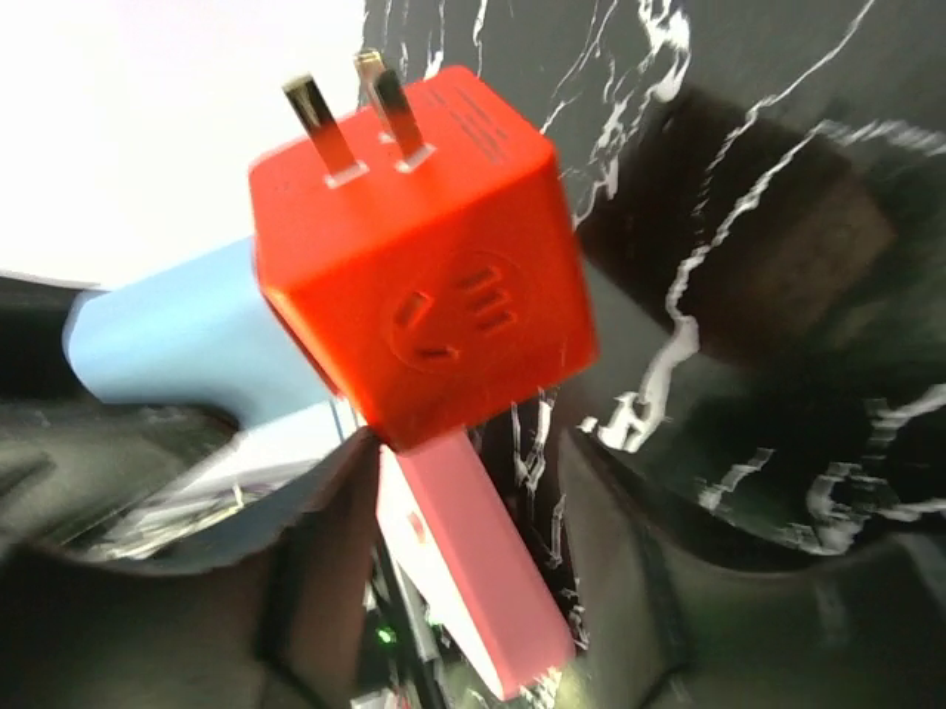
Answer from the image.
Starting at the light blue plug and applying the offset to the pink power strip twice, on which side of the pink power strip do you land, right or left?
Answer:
right
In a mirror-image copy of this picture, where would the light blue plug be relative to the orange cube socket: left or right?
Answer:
right
